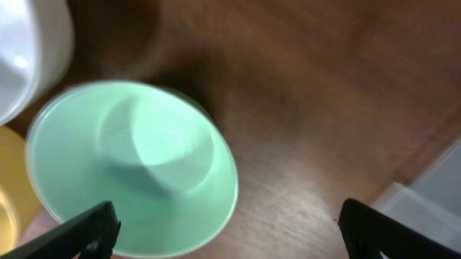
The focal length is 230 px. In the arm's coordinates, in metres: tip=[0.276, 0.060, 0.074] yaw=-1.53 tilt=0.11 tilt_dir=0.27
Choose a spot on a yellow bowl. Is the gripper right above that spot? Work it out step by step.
Yellow bowl: pixel (19, 202)
Spot straight below the gripper: (233, 136)
Error right in the picture ~ -0.140 m
Error up in the picture ~ -0.034 m
Picture right, in the arm's axes = (cos(yaw), sin(yaw)) = (cos(-1.53), sin(-1.53)) = (0.041, -0.999)
Picture up, in the arm's axes = (-sin(yaw), cos(yaw)) = (0.999, 0.041)
Move = error right * picture right + error up * picture up = -0.140 * (0.041, -0.999) + (-0.034) * (0.999, 0.041) = (-0.040, 0.138) m
New position = tip + move = (0.276, 0.060) + (-0.040, 0.138) = (0.236, 0.198) m
Distance to move = sqrt((-0.040)**2 + 0.138**2) = 0.144 m
Lined up (within 0.02 m)? 0.144 >= 0.02, so no
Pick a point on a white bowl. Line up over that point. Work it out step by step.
White bowl: pixel (36, 24)
Spot straight below the gripper: (233, 136)
Error right in the picture ~ -0.090 m
Error up in the picture ~ 0.073 m
Picture right, in the arm's axes = (cos(yaw), sin(yaw)) = (cos(-1.53), sin(-1.53)) = (0.041, -0.999)
Picture up, in the arm's axes = (-sin(yaw), cos(yaw)) = (0.999, 0.041)
Move = error right * picture right + error up * picture up = -0.090 * (0.041, -0.999) + 0.073 * (0.999, 0.041) = (0.069, 0.093) m
New position = tip + move = (0.276, 0.060) + (0.069, 0.093) = (0.345, 0.153) m
Distance to move = sqrt(0.069**2 + 0.093**2) = 0.116 m
Lined up before moving (within 0.02 m)? 0.116 >= 0.02, so no
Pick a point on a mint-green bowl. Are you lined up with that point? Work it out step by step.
Mint-green bowl: pixel (128, 147)
Spot straight below the gripper: (233, 136)
Error right in the picture ~ -0.078 m
Error up in the picture ~ -0.010 m
Picture right, in the arm's axes = (cos(yaw), sin(yaw)) = (cos(-1.53), sin(-1.53)) = (0.041, -0.999)
Picture up, in the arm's axes = (-sin(yaw), cos(yaw)) = (0.999, 0.041)
Move = error right * picture right + error up * picture up = -0.078 * (0.041, -0.999) + (-0.010) * (0.999, 0.041) = (-0.013, 0.078) m
New position = tip + move = (0.276, 0.060) + (-0.013, 0.078) = (0.263, 0.138) m
Distance to move = sqrt((-0.013)**2 + 0.078**2) = 0.079 m
Lined up (within 0.02 m)? 0.079 >= 0.02, so no
